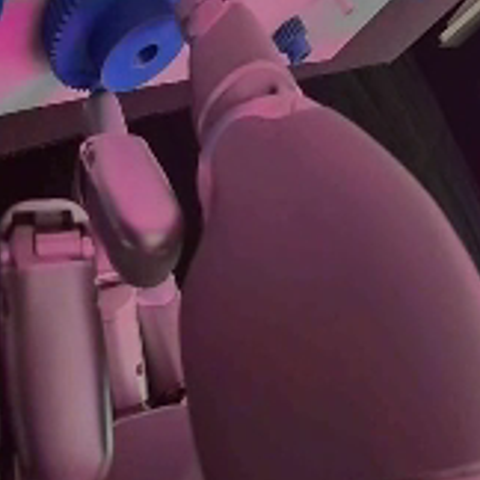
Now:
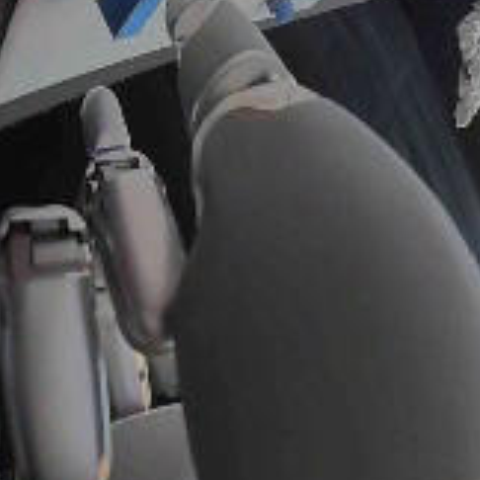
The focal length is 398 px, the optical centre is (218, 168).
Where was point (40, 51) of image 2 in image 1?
out of view
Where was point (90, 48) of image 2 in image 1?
out of view
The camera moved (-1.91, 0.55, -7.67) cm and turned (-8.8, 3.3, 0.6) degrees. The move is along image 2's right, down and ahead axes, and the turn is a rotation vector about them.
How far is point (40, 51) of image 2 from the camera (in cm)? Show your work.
Same point in image 1: out of view, so can't triangulate
Depth by eye ≈ 16.3 cm
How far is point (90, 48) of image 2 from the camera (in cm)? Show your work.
Same point in image 1: out of view, so can't triangulate
Depth by eye ≈ 19.3 cm
